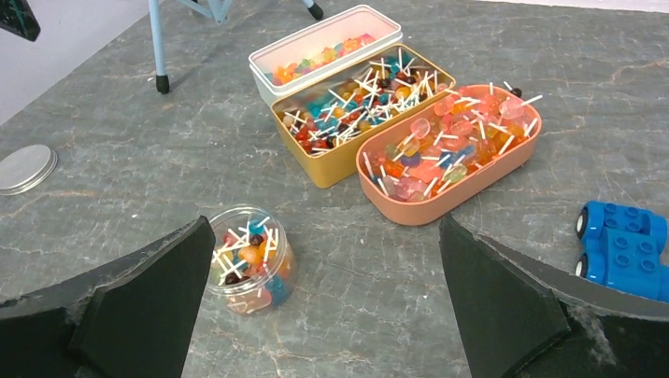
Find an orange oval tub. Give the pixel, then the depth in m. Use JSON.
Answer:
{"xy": [448, 143], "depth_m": 0.436}

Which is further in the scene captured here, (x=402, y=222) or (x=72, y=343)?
(x=402, y=222)

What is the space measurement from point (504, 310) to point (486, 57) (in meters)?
0.52

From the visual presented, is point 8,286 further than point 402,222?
Yes

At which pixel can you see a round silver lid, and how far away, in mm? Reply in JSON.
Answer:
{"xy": [22, 168], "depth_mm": 538}

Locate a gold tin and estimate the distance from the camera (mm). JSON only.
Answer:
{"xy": [355, 109], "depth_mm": 492}

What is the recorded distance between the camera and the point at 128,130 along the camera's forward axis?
1.877 ft

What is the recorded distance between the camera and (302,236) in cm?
41.0

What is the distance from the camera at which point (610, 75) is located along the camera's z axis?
48.6 cm

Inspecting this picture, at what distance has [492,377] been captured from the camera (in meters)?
0.10

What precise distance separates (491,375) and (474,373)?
1.4cm

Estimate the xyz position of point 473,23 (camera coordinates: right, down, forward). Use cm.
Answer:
(20.8, -24.9, 60.2)

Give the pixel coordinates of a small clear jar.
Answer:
(250, 259)

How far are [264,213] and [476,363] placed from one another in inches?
10.51

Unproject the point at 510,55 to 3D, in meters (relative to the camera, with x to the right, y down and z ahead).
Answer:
(0.236, -0.180, 0.539)

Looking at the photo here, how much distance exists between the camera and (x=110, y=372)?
0.08 m

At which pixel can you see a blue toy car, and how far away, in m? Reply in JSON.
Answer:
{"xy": [624, 250], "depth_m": 0.312}

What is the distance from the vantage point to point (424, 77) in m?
0.48

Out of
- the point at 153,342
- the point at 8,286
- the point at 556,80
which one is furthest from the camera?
the point at 556,80

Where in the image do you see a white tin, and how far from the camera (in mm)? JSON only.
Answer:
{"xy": [327, 46], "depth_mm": 582}

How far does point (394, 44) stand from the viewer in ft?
1.67

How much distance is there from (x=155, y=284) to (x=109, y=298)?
21mm

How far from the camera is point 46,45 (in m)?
0.73
